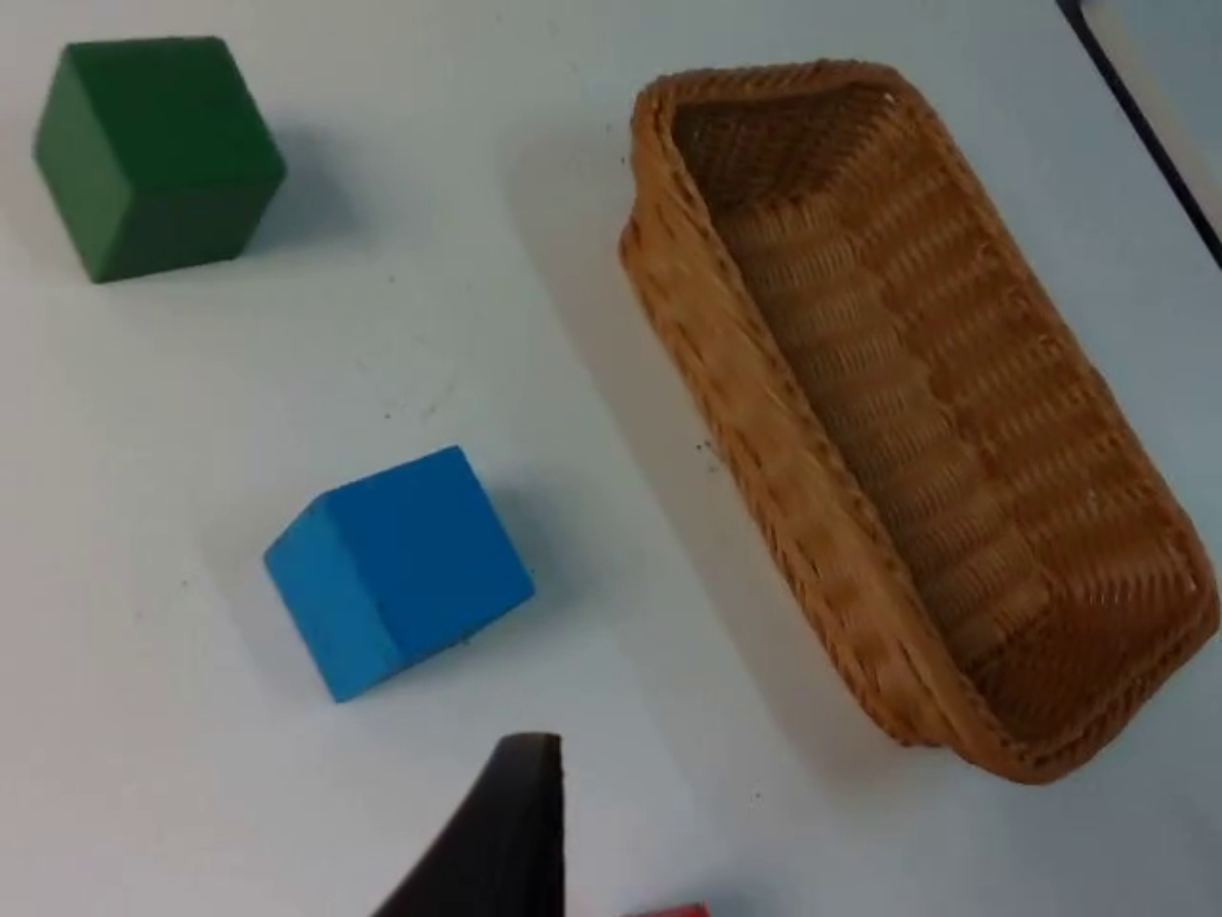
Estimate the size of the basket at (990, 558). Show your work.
True size ≈ 30.6 cm
Edge pixels: (694, 72), (1104, 744)
Size in pixels = √((1104 - 694)² + (744 - 72)²) = 787 px
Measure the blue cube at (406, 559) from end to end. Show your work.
True size ≈ 6.7 cm
Edge pixels: (294, 618), (494, 514)
Size in pixels = √((494 - 294)² + (618 - 514)²) = 225 px
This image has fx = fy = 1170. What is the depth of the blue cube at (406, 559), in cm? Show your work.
Depth = focal length · true size / size in pixels = 1170 · 6.7 / 225 = 34.8 cm
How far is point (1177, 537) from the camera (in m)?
0.520
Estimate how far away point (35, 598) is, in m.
0.318
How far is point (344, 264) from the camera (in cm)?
42.1
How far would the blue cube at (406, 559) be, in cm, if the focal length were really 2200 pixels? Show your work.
Depth = focal length · true size / size in pixels = 2200 · 6.7 / 225 = 65.5 cm
